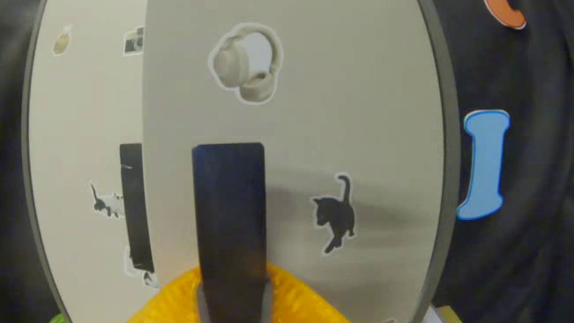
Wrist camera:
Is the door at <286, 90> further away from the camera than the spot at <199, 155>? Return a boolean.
True

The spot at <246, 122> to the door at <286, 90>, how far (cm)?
3.0cm.

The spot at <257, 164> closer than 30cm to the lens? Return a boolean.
True

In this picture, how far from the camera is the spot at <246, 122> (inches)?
6.0in.

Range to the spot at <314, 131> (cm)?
15.8cm.

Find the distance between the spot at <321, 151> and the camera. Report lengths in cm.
16.1cm.

